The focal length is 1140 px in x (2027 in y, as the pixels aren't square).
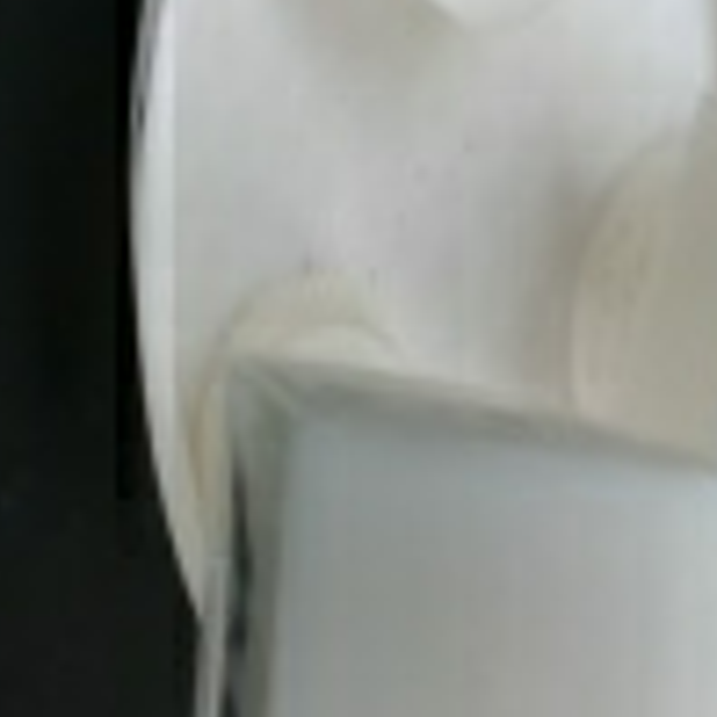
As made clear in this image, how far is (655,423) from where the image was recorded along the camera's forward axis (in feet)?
0.490

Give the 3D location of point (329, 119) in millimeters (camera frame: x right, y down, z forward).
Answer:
(-4, -19, 165)

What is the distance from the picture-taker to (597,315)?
0.170 metres

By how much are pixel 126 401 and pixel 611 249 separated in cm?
7.3

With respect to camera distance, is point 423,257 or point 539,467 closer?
point 539,467

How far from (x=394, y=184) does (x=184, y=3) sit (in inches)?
1.34

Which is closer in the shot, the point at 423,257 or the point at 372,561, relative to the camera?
the point at 372,561

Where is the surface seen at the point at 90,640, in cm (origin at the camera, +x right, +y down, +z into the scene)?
(-4.2, 2.5, 17.7)

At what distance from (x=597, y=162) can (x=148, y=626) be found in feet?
0.260

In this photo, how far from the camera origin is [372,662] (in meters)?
0.071

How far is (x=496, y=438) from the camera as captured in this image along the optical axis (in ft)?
0.240

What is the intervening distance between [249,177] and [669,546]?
0.098 m

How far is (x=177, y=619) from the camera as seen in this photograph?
0.179 meters

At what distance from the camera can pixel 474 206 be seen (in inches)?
6.75

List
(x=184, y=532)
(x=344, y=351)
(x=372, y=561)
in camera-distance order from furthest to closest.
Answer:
1. (x=344, y=351)
2. (x=184, y=532)
3. (x=372, y=561)

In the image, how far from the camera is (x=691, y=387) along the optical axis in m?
0.145

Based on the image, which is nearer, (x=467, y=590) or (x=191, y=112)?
(x=467, y=590)

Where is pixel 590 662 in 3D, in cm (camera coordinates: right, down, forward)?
(1.5, 1.1, 7.4)

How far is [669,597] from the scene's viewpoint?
74mm

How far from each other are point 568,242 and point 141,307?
67 mm

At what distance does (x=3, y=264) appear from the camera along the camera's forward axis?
0.541ft

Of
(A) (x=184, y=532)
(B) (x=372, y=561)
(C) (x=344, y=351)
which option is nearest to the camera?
(B) (x=372, y=561)
